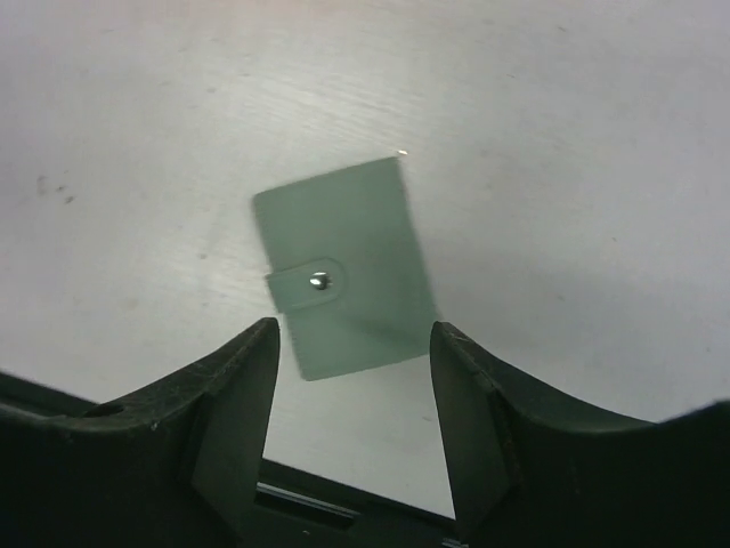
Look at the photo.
fingertips → the card holder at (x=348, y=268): 10.0 cm
